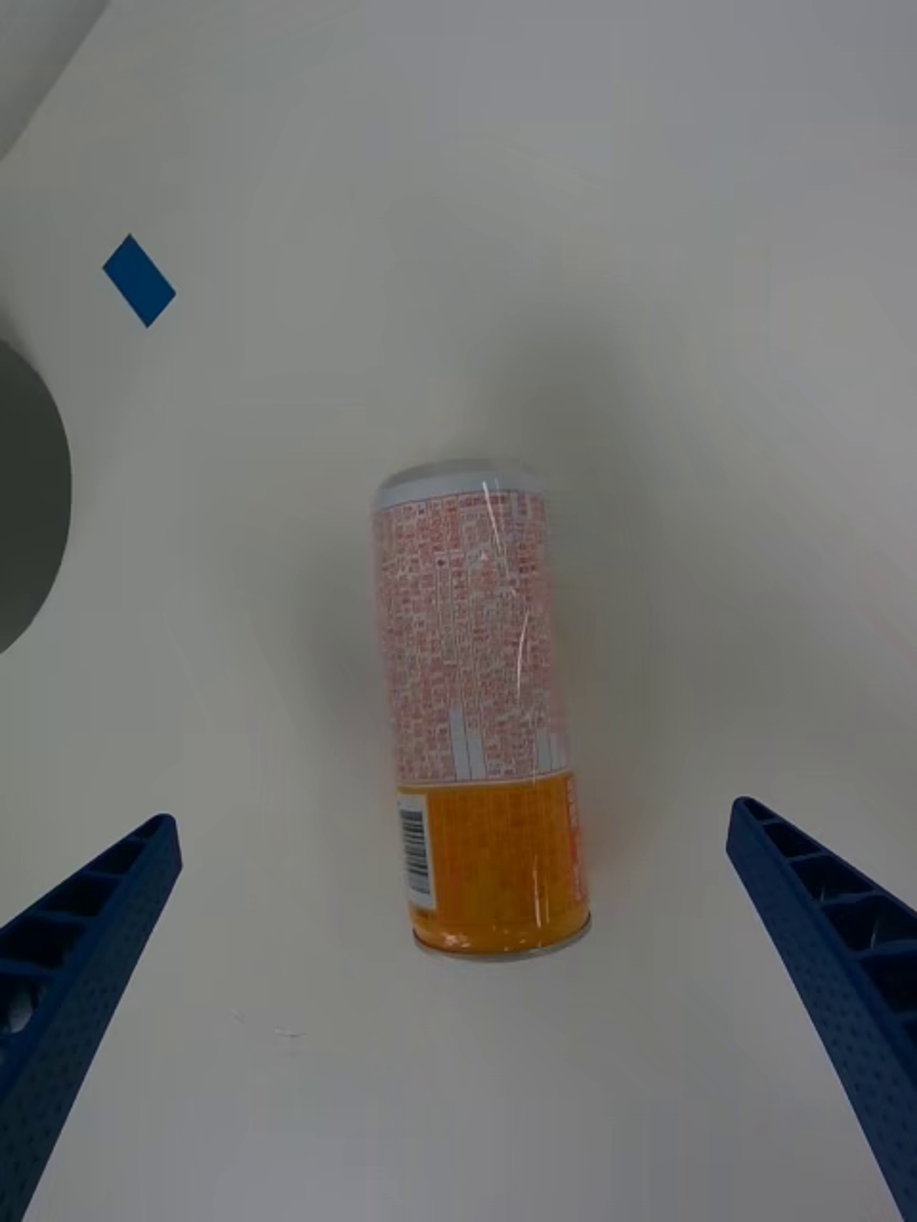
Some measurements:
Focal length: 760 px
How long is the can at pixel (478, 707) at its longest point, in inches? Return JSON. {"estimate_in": 5.1}
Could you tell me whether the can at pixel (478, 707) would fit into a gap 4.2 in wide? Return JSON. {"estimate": true}
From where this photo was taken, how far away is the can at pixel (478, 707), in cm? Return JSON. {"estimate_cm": 19.7}
